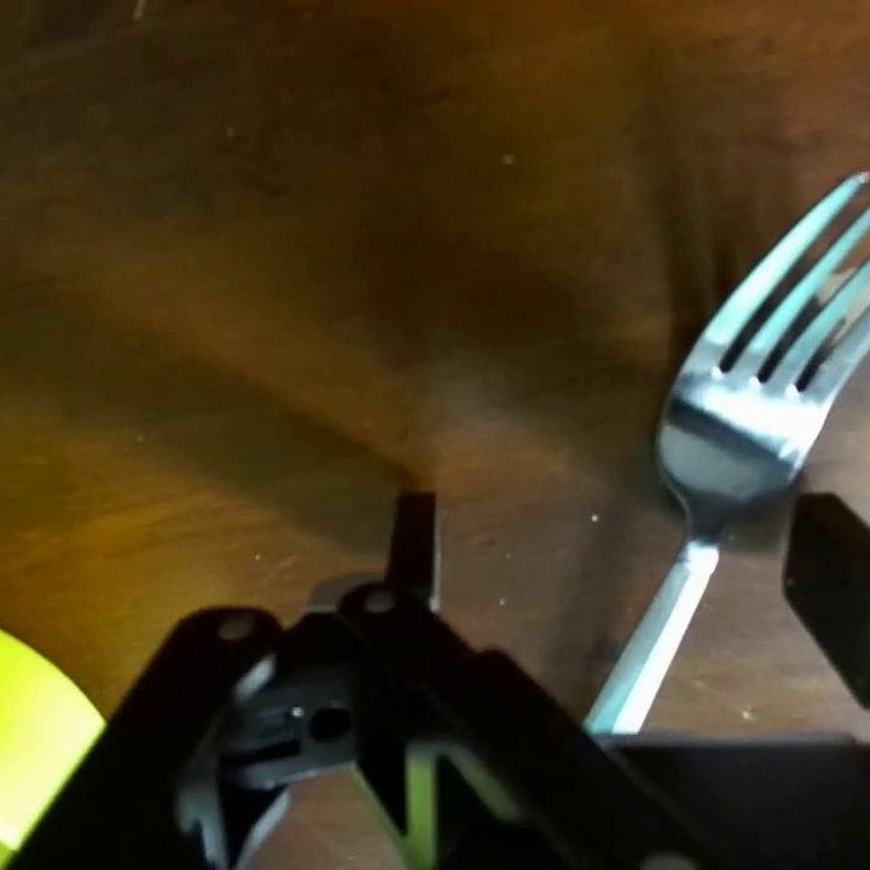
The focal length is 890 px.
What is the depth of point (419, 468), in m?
0.16
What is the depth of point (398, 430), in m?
0.15
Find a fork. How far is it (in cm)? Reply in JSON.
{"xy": [747, 406], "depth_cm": 14.8}
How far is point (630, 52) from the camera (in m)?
0.13
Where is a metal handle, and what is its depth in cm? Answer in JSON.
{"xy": [634, 680], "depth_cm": 17.5}
